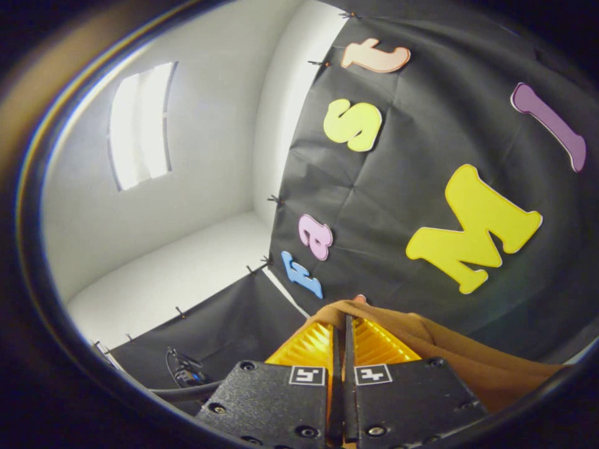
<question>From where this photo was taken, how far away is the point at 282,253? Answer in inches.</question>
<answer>44.7 inches.</answer>
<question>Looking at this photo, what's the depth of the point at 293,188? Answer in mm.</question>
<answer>921 millimetres.</answer>
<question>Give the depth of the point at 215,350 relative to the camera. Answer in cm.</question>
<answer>89.8 centimetres.</answer>
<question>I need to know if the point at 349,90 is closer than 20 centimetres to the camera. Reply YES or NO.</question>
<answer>NO.</answer>
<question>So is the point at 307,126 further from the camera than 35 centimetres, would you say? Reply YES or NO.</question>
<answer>YES.</answer>
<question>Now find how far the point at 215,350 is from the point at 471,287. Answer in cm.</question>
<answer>130.7 centimetres.</answer>
